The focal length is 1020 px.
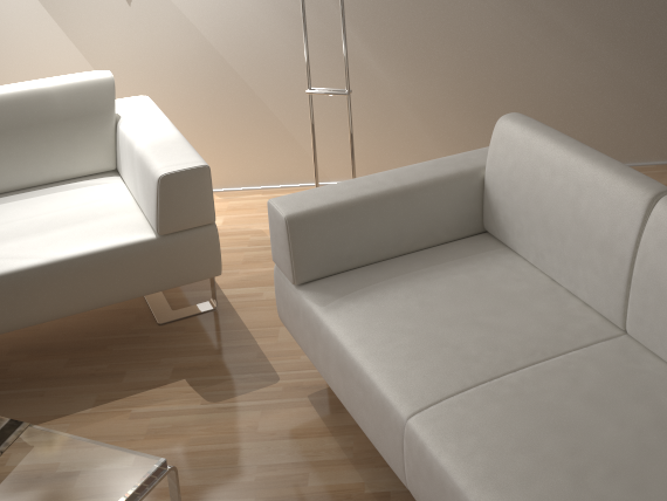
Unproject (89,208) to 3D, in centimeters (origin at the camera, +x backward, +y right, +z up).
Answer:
(-352, -80, 14)

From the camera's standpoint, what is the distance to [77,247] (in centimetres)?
330

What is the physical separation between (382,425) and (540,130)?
94 cm

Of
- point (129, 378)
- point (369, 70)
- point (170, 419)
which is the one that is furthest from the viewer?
point (369, 70)

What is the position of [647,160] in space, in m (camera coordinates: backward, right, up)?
(-4.46, 1.39, 0.38)

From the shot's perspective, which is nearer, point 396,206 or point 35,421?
point 396,206

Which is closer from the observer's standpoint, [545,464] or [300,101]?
[545,464]

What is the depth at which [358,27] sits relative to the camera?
4.25m

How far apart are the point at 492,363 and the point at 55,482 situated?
3.32 feet

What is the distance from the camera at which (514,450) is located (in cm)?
221

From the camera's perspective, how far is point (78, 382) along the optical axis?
336cm

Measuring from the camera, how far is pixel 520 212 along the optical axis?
2908 millimetres

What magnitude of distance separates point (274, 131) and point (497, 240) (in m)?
1.66

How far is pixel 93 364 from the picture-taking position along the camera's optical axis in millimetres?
3442

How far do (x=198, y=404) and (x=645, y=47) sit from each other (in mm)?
2373

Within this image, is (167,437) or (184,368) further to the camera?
(184,368)

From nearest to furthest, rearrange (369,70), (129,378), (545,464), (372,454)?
(545,464)
(372,454)
(129,378)
(369,70)

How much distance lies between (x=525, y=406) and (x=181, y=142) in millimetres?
1650

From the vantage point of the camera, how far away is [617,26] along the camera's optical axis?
4.19m

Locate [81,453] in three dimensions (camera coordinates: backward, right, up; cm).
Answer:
(-261, -58, -45)

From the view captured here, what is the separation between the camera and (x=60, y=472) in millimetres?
2561

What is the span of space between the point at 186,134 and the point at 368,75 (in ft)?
2.70

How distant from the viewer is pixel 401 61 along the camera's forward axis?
431 cm
